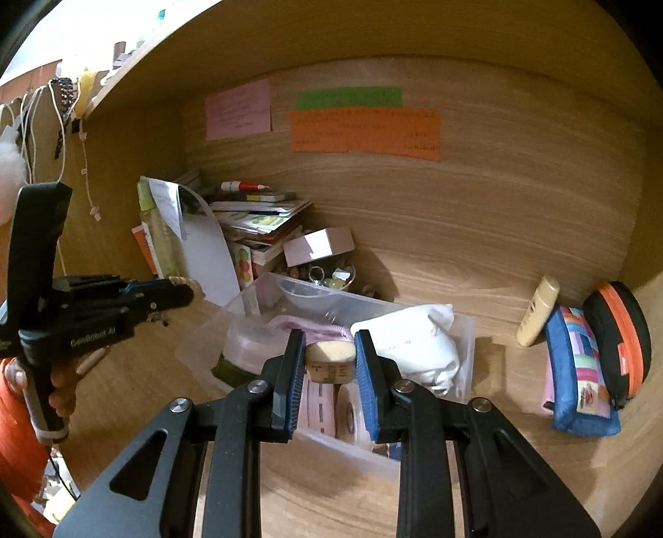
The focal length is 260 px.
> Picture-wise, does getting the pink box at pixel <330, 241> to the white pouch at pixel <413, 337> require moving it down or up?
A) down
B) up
A
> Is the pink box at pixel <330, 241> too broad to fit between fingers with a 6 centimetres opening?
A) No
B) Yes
A
